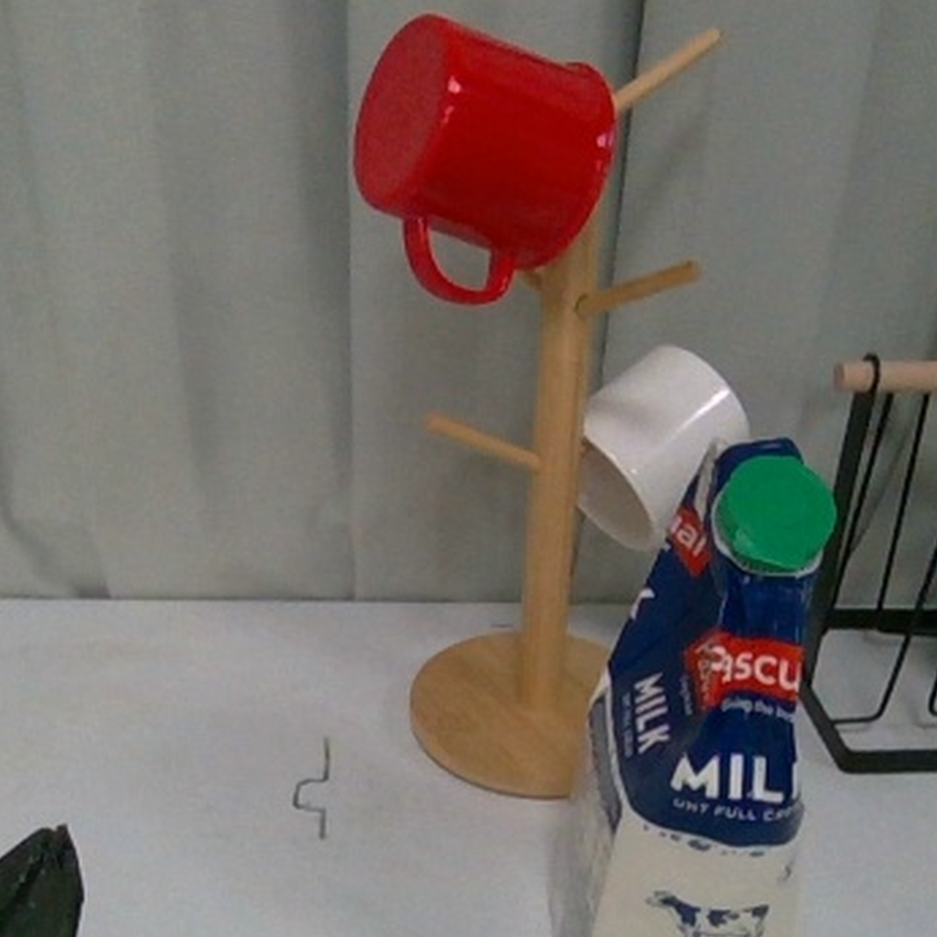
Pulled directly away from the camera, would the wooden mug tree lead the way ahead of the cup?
yes
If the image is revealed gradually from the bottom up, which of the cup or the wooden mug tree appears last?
the cup
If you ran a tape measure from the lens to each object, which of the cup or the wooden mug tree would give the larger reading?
the wooden mug tree
